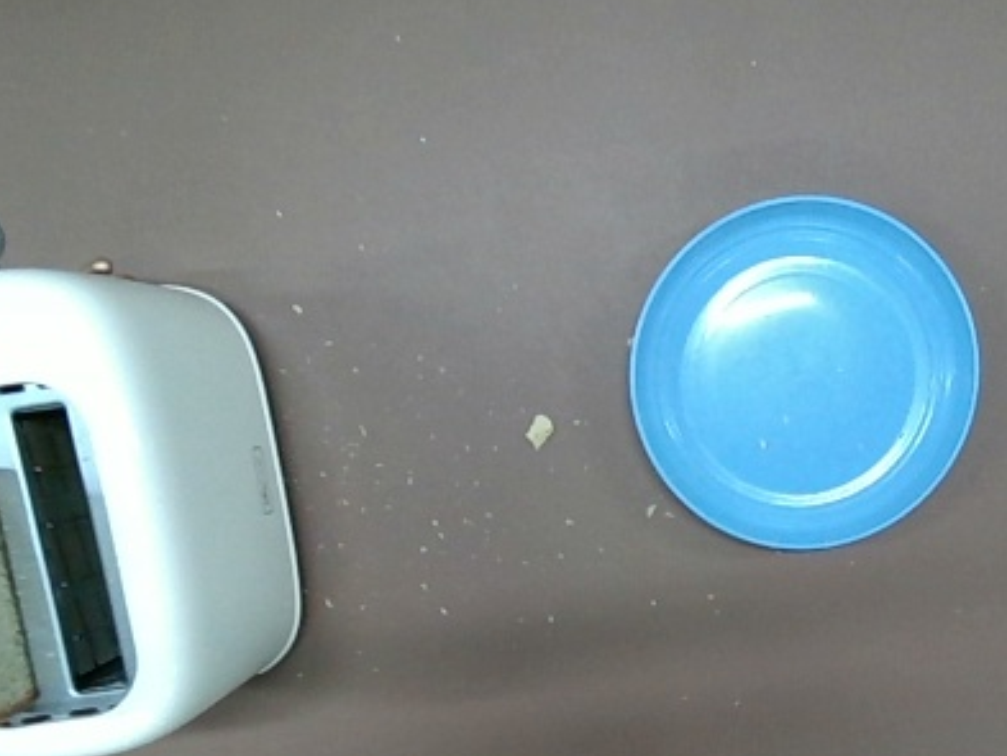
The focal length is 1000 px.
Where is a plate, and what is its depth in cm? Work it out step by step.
Position in the image: (805, 352)
Opposite edges: (804, 196), (804, 547)
Apparent span = 547 − 196 = 351 px
Real span ≈ 19.8 cm
Distance = focal length × real span ÷ apparent span = 1000 × 19.8 ÷ 351 = 56.4 cm
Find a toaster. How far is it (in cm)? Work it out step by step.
Position in the image: (103, 393)
Opposite edges: (28, 270), (129, 747)
Apparent span = √((129 − 28)² + (747 − 270)²) = 488 px
Real span ≈ 21.3 cm
Distance = focal length × real span ÷ apparent span = 1000 × 21.3 ÷ 488 = 43.6 cm
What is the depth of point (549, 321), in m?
0.58
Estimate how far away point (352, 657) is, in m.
0.61
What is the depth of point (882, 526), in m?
0.58
